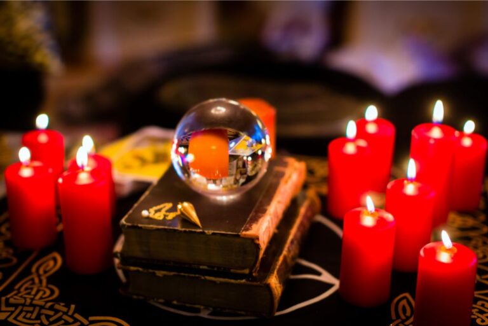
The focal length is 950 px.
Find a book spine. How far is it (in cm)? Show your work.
Location: (293, 248)
Edge pixels: (271, 315), (315, 193)
Apparent size = √((315 − 271)² + (315 − 193)²) = 130 px
True size ≈ 12.9 cm
Distance from the camera = focal length × true size ÷ apparent size = 950 × 12.9 ÷ 130 = 94.3 cm
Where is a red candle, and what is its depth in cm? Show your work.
Location: (86, 217)
Edge pixels: (81, 147), (89, 273)
Apparent size = √((89 − 81)² + (273 − 147)²) = 126 px
True size ≈ 12.4 cm
Distance from the camera = focal length × true size ÷ apparent size = 950 × 12.4 ÷ 126 = 93.5 cm
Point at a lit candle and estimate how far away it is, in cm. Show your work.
Location: (435, 160)
Edge pixels: (435, 103), (440, 224)
Apparent size = √((440 − 435)² + (224 − 103)²) = 121 px
True size ≈ 12.8 cm
Distance from the camera = focal length × true size ÷ apparent size = 950 × 12.8 ÷ 121 = 100.5 cm
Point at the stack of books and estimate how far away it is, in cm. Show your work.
Location: (221, 242)
Edge pixels: (120, 267), (318, 210)
Apparent size = √((318 − 120)² + (267 − 210)²) = 206 px
True size ≈ 19.3 cm
Distance from the camera = focal length × true size ÷ apparent size = 950 × 19.3 ÷ 206 = 89.0 cm
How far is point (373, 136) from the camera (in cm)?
105.1
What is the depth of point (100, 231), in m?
0.94
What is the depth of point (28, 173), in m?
0.97
